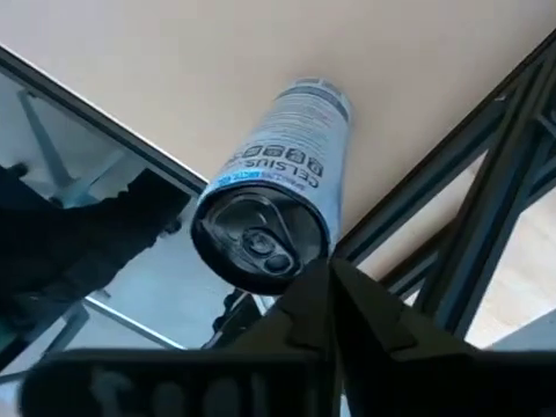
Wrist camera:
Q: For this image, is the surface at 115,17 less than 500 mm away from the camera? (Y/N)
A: Y.
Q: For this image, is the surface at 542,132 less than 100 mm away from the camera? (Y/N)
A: N.
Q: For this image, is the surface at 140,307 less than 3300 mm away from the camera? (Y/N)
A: Y.
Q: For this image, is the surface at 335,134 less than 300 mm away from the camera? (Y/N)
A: Y.
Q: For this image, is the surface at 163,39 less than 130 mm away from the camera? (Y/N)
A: N.
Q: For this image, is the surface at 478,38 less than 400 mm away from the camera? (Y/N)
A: Y.
